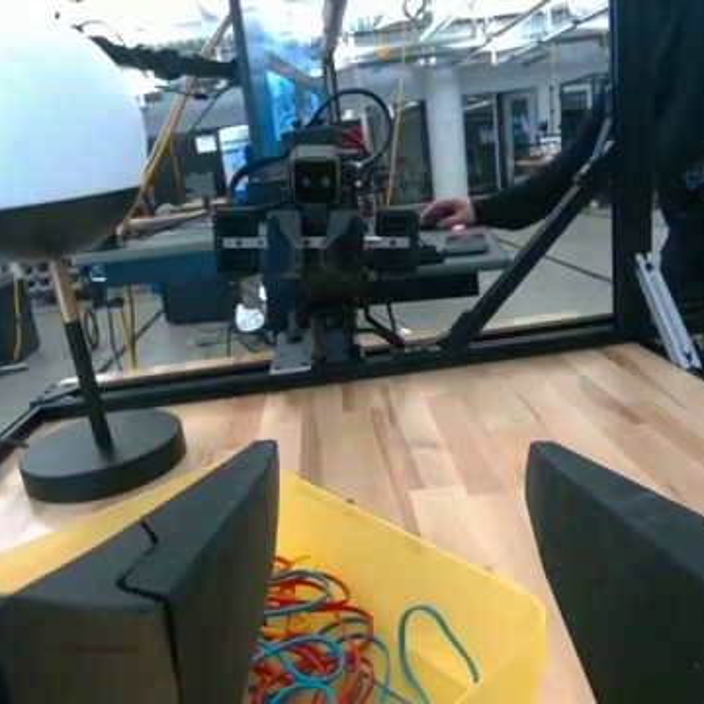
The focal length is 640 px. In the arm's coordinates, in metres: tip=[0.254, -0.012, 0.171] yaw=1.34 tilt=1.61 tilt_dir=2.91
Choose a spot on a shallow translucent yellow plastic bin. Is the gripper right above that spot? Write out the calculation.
Shallow translucent yellow plastic bin: at (396, 570)
Going straight down, the gripper lands: below the picture
Offset right in the picture ~ -0.004 m
Offset up in the picture ~ 0.179 m
Picture right, in the arm's axes = (cos(yaw), sin(yaw)) = (cos(1.34), sin(1.34)) = (0.229, 0.973)
Picture up, in the arm's axes = (-sin(yaw), cos(yaw)) = (-0.973, 0.229)
Move = offset right * picture right + offset up * picture up = -0.004 * (0.229, 0.973) + 0.179 * (-0.973, 0.229) = (-0.175, 0.037) m
Target = tip + move = (0.254, -0.012) + (-0.175, 0.037) = (0.079, 0.025) m
Distance to move = sqrt((-0.175)**2 + 0.037**2) = 0.179 m
Lined up (within 0.02 m)? 0.179 >= 0.02, so no
